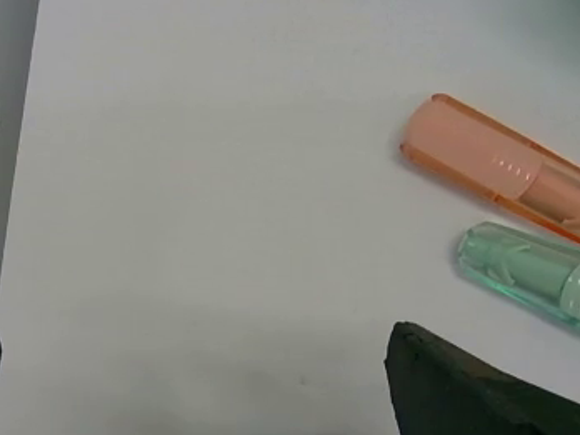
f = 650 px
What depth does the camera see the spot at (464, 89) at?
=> about 24.2 centimetres
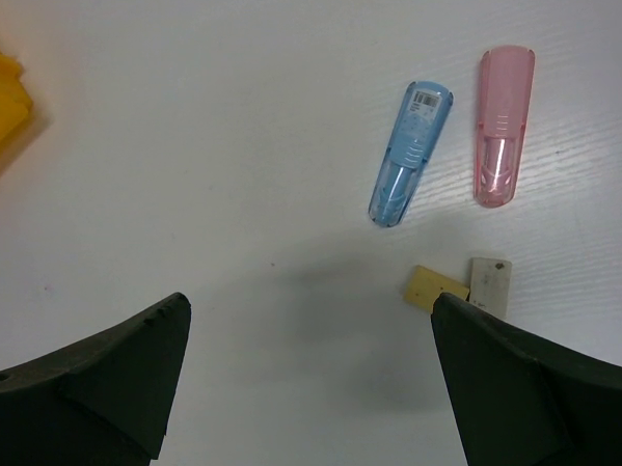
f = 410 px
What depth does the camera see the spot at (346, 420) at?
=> about 25.7 centimetres
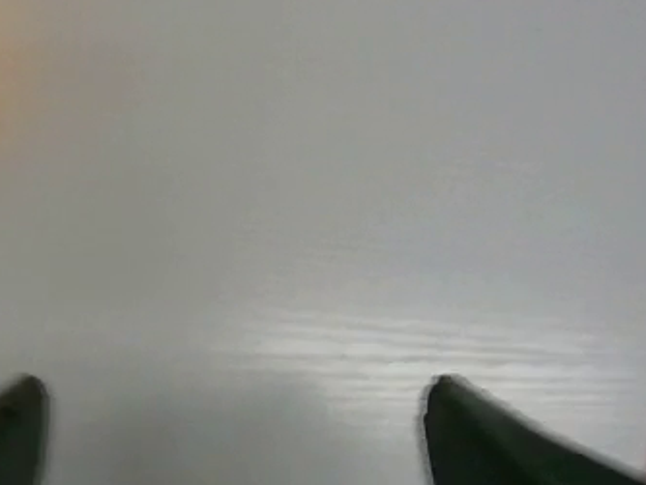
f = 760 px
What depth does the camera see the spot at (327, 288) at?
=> about 32.0 centimetres
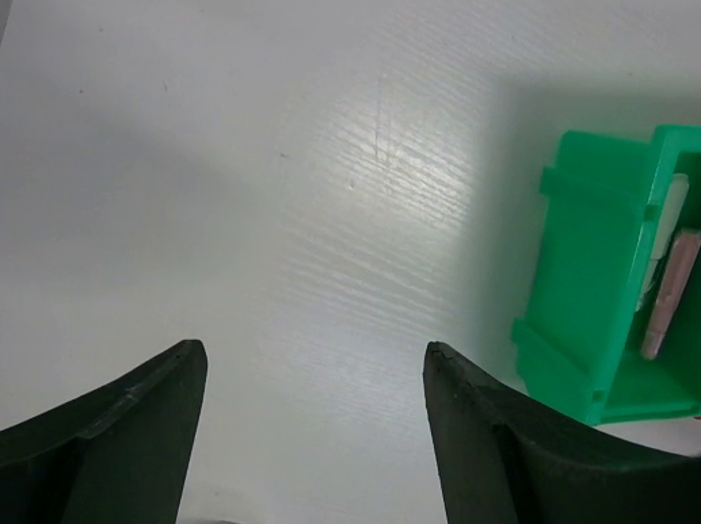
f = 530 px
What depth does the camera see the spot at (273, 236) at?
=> about 26.6 centimetres
